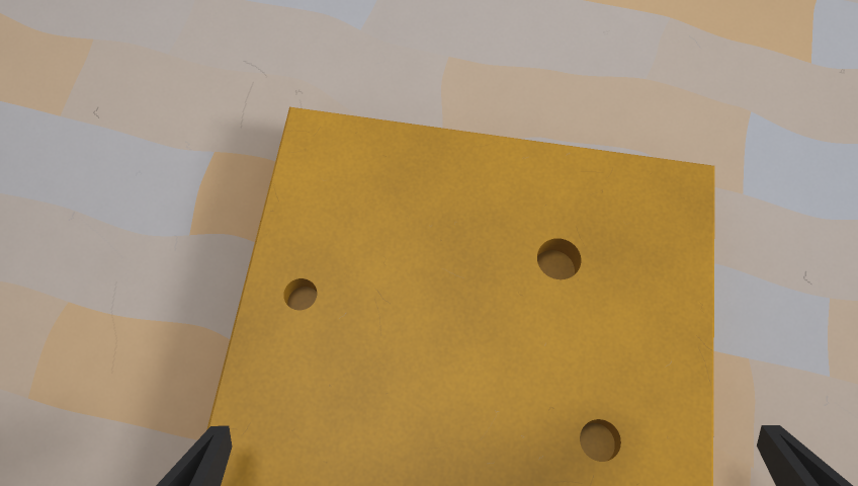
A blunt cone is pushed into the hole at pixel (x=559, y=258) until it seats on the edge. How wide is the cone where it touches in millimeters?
9 mm.
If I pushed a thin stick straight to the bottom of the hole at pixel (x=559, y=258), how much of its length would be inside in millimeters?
7 mm.
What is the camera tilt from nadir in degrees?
22°.
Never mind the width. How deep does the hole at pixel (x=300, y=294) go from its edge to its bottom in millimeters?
5 mm.
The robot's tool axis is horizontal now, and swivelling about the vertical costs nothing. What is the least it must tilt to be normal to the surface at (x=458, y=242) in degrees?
90°.
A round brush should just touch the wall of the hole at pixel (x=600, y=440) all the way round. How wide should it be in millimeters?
8 mm.
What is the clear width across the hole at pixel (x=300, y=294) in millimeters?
7 mm.
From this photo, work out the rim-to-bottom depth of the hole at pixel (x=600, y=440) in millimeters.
5 mm.
